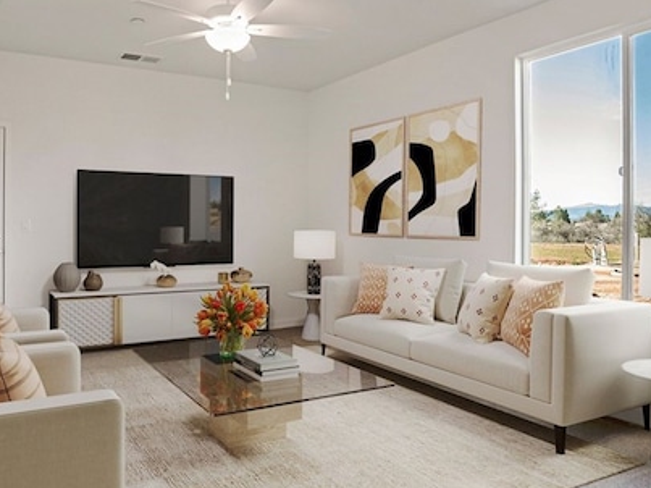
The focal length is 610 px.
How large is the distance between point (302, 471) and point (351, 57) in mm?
3895

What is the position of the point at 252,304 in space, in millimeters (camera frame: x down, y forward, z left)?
(330, 3250, 397)

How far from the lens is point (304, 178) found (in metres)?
6.96

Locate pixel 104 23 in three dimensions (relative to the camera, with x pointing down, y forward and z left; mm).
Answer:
(-1662, 4558, 1676)

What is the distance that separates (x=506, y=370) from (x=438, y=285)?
124 cm

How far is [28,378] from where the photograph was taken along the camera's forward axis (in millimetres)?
1986

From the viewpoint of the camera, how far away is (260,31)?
3.66 meters

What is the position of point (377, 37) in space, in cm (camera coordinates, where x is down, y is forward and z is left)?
(-165, 500, -40)

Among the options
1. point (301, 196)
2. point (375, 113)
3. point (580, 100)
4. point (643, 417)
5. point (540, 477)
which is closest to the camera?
point (540, 477)

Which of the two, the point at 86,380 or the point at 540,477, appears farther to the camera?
the point at 86,380

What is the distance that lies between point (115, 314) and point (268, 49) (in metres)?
2.73

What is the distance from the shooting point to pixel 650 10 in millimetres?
3692

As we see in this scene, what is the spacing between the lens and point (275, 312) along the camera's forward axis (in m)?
6.69

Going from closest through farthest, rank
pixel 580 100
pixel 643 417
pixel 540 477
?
pixel 540 477, pixel 643 417, pixel 580 100

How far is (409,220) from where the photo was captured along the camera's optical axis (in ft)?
17.9

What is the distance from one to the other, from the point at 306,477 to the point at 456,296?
2.21 m

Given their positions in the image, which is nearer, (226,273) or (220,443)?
(220,443)

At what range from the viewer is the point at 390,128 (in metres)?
5.67

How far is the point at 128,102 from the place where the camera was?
19.2 ft

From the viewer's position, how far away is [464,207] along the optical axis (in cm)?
490

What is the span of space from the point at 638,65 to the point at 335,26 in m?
2.08

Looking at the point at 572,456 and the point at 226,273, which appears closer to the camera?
the point at 572,456

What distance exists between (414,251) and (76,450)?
404 cm
